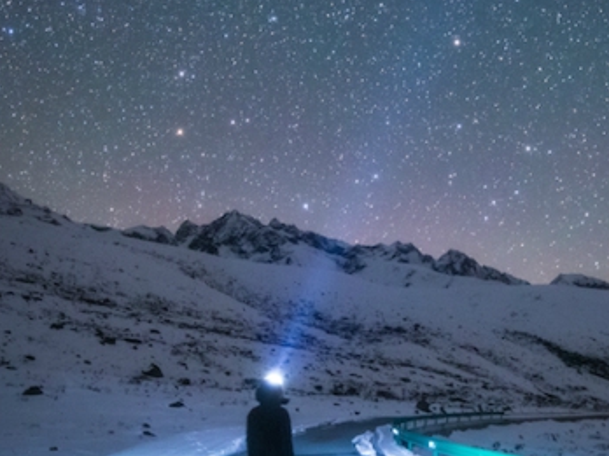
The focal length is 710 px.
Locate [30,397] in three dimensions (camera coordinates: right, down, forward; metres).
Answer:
(-10.63, 6.68, 29.15)

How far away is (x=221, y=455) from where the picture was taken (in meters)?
16.6

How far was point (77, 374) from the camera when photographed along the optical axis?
39153 millimetres

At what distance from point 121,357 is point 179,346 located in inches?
331

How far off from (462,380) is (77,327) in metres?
36.2

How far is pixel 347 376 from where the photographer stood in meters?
57.3

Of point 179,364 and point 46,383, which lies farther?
point 179,364

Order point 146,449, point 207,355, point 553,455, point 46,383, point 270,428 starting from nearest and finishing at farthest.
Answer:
point 270,428
point 146,449
point 553,455
point 46,383
point 207,355

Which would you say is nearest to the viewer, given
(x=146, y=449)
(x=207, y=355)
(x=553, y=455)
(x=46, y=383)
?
(x=146, y=449)

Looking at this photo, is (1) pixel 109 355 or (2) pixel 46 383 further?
(1) pixel 109 355

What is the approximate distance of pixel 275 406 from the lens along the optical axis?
8.34 metres

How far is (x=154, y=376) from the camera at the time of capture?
4289cm

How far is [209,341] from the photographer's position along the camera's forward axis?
2318 inches

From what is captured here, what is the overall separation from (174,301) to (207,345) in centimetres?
2332

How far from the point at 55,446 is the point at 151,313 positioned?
2118 inches

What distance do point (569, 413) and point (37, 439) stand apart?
3936 centimetres

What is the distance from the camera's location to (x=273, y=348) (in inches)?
2525

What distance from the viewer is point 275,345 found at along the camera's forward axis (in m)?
66.8

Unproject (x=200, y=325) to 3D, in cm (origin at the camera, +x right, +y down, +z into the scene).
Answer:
(-971, 935, 6905)

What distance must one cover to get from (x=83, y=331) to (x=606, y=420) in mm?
36152

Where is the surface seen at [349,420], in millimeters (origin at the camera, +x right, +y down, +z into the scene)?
(2125, 8863, 32478)

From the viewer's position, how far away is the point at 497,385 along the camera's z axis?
228 ft
